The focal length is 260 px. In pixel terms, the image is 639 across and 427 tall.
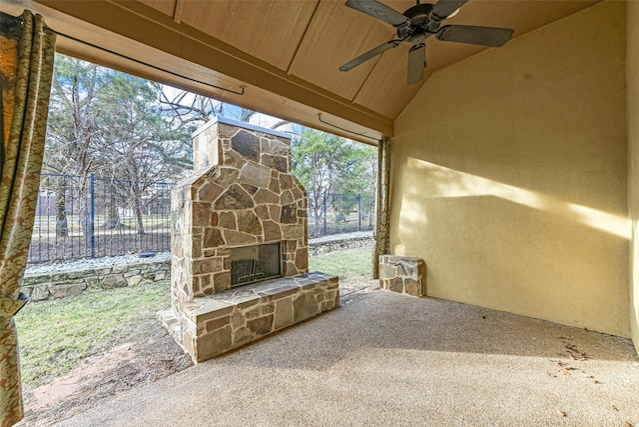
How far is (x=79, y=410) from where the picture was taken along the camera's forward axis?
5.68ft

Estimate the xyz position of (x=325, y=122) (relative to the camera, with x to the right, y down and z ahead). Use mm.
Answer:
(94, -1317, 3807)

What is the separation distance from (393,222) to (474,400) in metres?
2.97

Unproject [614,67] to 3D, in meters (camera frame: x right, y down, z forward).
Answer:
(3.01, -1.49, 2.68)

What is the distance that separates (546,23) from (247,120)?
287 inches

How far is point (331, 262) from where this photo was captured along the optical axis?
6156 millimetres

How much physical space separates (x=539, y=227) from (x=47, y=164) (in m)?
8.15

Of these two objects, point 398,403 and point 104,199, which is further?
point 104,199

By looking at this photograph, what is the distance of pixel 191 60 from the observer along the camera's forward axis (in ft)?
7.30

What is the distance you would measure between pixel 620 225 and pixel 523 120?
1.48 m

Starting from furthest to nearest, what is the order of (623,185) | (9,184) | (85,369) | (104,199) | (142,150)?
(142,150) > (104,199) > (623,185) > (85,369) > (9,184)

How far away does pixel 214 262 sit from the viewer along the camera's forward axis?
279 centimetres

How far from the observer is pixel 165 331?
9.21ft

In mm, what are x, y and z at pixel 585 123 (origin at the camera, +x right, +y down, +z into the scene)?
(2855, -964, 2818)

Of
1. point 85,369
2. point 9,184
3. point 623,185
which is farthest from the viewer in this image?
point 623,185

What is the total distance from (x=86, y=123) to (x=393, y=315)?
6.52 m

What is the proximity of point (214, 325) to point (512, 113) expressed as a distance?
4.15 metres

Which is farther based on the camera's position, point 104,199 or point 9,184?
point 104,199

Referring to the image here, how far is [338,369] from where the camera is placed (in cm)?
217

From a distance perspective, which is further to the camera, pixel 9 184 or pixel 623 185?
pixel 623 185

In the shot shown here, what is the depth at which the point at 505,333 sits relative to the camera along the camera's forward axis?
109 inches

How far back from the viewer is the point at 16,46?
1.61 m

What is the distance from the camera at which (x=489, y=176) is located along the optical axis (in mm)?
3480
